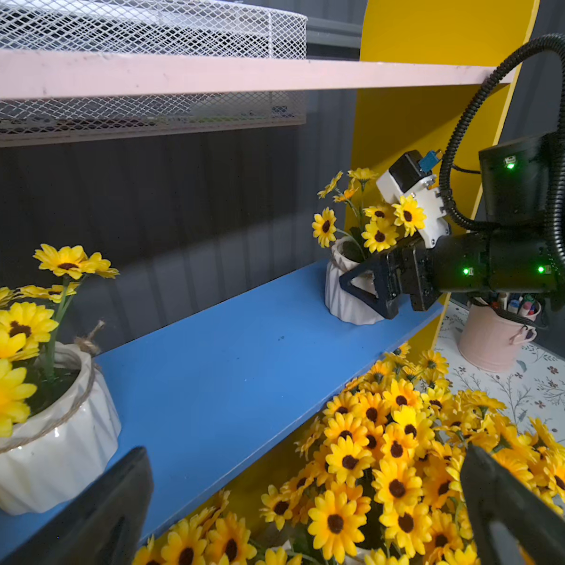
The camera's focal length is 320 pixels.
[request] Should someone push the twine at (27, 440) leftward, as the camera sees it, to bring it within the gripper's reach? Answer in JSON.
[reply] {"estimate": "no"}
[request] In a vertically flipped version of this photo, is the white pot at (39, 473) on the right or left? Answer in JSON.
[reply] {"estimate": "left"}
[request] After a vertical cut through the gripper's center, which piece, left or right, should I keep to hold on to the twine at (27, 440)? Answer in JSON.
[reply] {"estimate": "left"}
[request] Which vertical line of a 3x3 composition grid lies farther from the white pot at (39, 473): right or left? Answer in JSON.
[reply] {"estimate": "right"}
